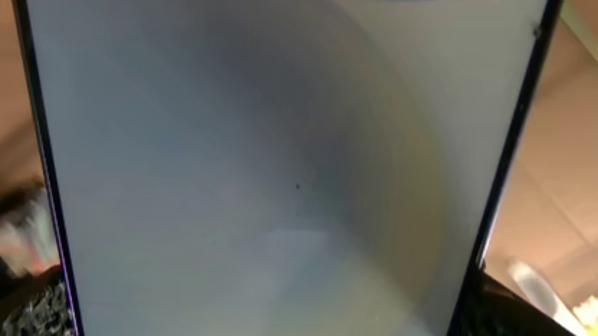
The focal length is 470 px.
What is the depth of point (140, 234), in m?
0.080
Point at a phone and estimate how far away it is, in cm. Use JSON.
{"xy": [288, 16], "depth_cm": 6.7}
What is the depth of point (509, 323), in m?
0.072
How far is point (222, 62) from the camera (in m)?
0.070
